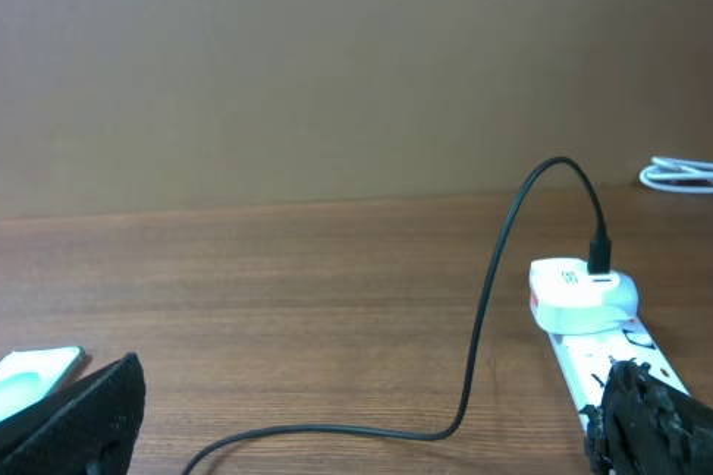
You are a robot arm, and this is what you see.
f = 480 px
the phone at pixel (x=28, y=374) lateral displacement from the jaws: Left: 265 millimeters
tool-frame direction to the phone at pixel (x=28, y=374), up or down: Down
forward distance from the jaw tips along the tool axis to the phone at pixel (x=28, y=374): 201 millimeters
